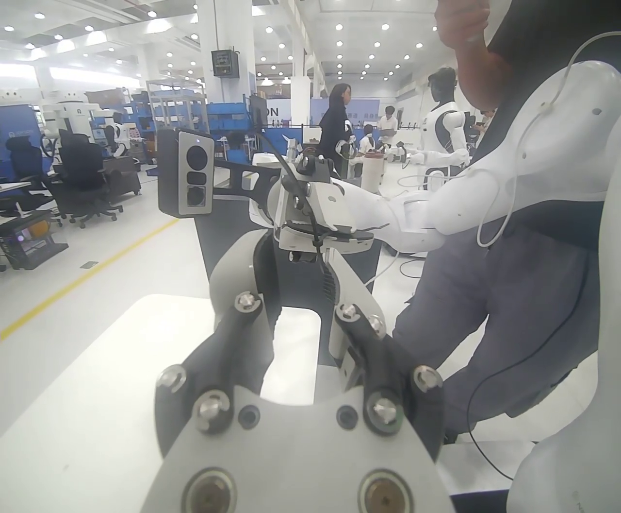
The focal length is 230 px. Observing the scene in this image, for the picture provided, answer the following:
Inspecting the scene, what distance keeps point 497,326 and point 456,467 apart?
445mm

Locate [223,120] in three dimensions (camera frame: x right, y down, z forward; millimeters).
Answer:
(-1861, -3257, 5435)

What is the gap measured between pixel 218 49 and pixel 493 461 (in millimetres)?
7386

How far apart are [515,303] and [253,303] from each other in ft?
2.029

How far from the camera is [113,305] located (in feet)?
5.383

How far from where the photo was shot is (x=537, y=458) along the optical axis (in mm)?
268

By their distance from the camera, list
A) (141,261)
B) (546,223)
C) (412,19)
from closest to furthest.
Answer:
(546,223) → (141,261) → (412,19)

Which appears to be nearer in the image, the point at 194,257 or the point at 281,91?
the point at 194,257

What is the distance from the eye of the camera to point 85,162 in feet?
9.327

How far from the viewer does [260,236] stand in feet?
0.421

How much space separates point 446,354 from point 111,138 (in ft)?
16.751

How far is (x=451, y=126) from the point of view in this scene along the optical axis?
168.0 centimetres

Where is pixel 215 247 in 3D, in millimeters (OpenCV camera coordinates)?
(-354, -39, 950)

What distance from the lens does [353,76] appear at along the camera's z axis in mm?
6273

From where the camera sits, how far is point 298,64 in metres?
6.289

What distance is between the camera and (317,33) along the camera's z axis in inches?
241.78

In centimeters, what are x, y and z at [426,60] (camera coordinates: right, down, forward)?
(311.4, -487.8, 544.6)

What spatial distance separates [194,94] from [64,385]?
653.2 cm

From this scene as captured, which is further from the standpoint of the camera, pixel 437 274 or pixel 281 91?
pixel 281 91

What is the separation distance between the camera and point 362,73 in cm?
614.5

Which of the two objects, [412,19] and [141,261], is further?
[412,19]

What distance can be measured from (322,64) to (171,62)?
4107 millimetres

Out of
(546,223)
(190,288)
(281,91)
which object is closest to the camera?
(546,223)
